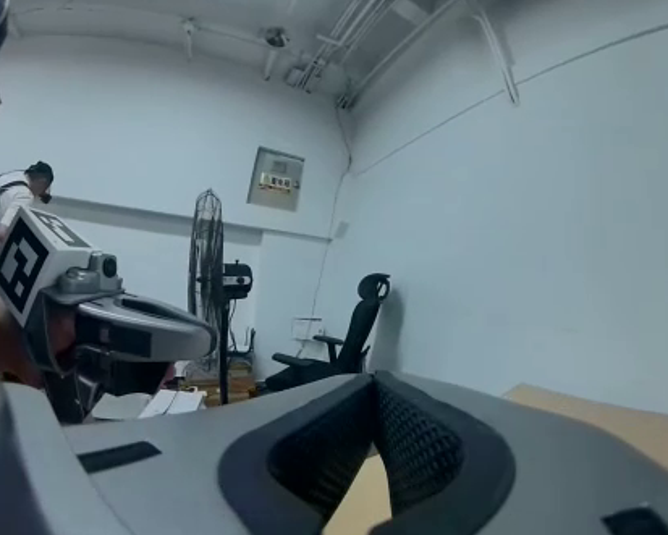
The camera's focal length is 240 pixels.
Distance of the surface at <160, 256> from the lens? 185.6 cm or so.
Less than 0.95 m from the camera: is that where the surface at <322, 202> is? No
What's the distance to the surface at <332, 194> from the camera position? 237.3 cm, roughly.
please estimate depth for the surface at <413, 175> Maybe 148.2 cm.
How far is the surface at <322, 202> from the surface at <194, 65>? Close to 183.3 cm.
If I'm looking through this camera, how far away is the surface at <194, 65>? Depth: 177.5 cm.
